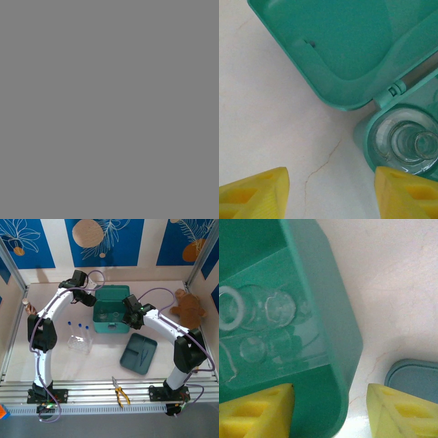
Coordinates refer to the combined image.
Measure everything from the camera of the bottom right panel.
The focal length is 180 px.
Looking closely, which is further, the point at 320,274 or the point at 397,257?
the point at 397,257

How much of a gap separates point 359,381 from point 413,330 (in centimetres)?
7.9

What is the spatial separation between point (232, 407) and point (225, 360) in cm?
20.7

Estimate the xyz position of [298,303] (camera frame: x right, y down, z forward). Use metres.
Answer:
(-0.034, -0.028, 0.206)

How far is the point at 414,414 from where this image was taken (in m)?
0.071

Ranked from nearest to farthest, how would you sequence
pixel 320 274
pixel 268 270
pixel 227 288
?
1. pixel 320 274
2. pixel 227 288
3. pixel 268 270

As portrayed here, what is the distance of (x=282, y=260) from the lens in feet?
0.674

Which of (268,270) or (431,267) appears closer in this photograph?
(431,267)

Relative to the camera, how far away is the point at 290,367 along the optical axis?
21.9cm

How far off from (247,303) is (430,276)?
0.544ft

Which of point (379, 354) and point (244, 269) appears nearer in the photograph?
point (379, 354)

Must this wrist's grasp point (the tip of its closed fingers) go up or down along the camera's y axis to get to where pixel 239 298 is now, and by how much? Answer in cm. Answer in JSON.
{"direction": "up", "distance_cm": 5.6}

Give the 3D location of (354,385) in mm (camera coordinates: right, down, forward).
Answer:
(29, 64, 200)

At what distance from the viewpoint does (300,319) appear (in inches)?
8.18

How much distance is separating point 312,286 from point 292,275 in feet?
0.443

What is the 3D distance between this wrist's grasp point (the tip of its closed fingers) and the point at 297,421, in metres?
0.031

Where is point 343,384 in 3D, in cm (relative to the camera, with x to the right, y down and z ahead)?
(0.6, 2.4, 7.6)

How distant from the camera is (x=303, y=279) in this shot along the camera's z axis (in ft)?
0.251

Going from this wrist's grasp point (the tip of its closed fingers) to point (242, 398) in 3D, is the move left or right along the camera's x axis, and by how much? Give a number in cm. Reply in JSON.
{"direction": "left", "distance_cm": 3.7}

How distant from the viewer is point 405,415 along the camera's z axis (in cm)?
7.2

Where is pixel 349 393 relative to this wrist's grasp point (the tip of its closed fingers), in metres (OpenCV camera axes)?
(0.023, 0.040, 0.109)

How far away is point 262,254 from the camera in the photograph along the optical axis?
0.674 feet

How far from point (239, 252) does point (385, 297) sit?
0.158 meters

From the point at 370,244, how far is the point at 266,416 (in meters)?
0.178

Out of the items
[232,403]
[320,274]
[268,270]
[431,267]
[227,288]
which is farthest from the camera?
[268,270]

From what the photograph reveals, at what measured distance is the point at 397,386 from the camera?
185mm

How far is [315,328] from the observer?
0.670 feet
